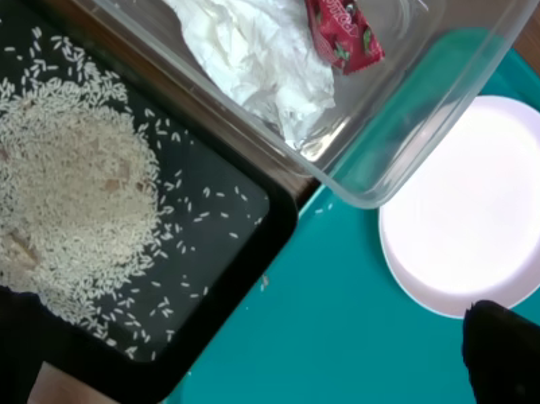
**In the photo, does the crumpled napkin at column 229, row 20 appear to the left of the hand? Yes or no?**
Yes

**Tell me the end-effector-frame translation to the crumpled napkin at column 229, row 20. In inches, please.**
Move the gripper 0.7 inches left, 1.1 inches up and 9.1 inches forward.

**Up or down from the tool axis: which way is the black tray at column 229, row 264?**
To aim directly at the black tray at column 229, row 264, the end effector must shift, in its own frame, down.

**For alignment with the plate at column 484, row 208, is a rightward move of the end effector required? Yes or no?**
Yes

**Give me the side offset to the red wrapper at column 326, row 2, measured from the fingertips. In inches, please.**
Best guess: 1.8 inches right.

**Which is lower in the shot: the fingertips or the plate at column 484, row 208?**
In the shot, the fingertips appear lower than the plate at column 484, row 208.

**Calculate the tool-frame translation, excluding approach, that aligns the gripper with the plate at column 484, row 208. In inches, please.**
To line the gripper up with the plate at column 484, row 208 in its own frame, it should move 7.8 inches right and 5.1 inches down.

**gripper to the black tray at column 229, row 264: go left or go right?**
The black tray at column 229, row 264? left.

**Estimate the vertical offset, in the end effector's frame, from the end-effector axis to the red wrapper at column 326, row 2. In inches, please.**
The up/down move of the end effector in its own frame that lines it up with the red wrapper at column 326, row 2 is 1.6 inches up.

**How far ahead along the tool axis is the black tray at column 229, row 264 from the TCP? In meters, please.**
About 0.202 meters.

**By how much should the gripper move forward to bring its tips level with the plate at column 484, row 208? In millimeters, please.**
Estimated 253 millimeters.

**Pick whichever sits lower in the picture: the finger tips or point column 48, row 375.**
Point column 48, row 375 is lower in the picture.

